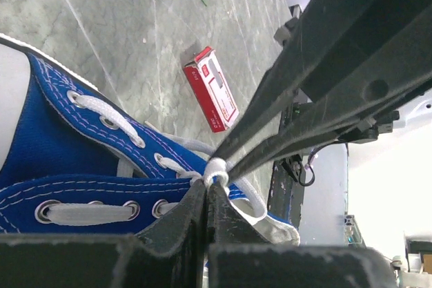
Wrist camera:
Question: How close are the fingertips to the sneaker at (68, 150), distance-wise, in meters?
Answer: 0.07 m.

